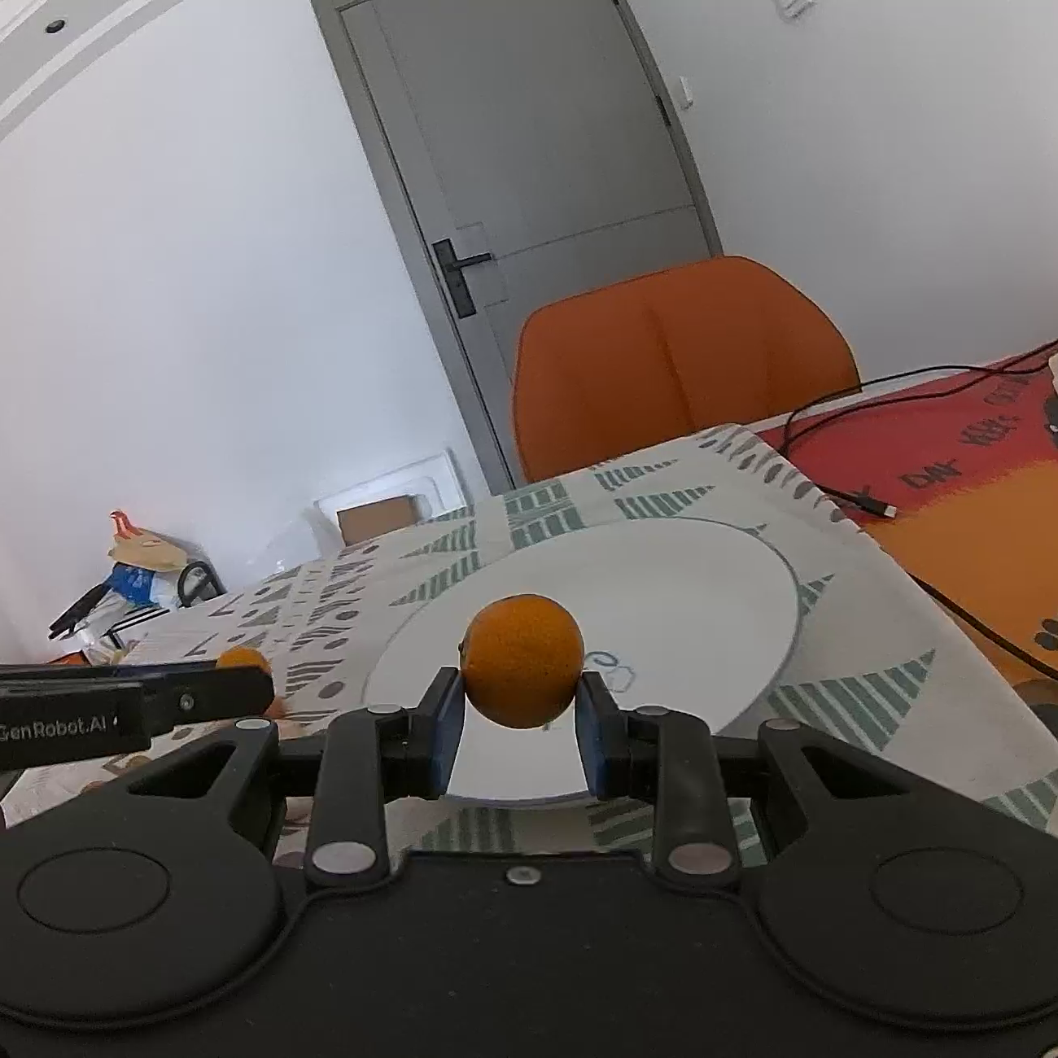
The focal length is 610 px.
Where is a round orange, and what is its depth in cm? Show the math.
Location: (525, 670)
Edge pixels: (521, 594), (521, 728)
Size in pixels = 728 - 594 = 134 px
Real size: about 3.1 cm
Depth = focal length * real size / size in pixels = 610 * 3.1 / 134 = 14.1 cm
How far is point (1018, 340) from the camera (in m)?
0.60
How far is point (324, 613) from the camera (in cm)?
46.5
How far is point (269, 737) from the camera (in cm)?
8.3
